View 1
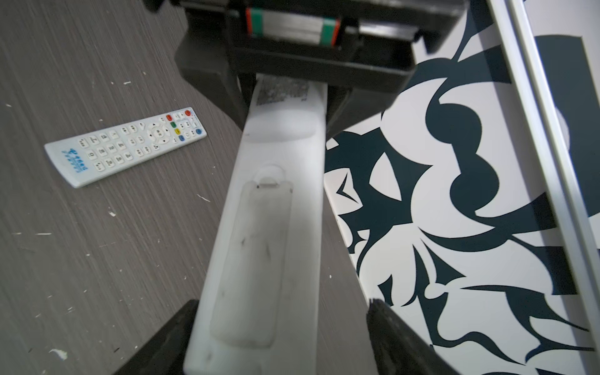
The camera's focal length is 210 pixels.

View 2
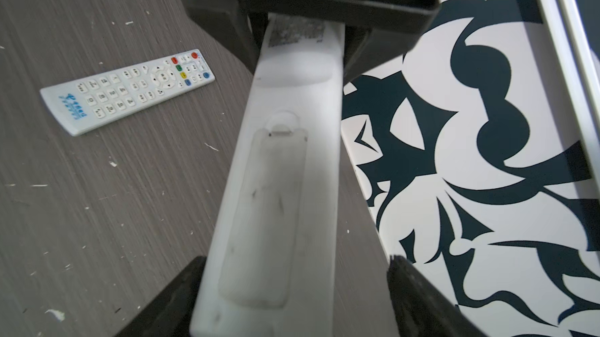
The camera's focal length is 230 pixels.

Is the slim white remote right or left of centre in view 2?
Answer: left
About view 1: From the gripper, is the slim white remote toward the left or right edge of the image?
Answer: left
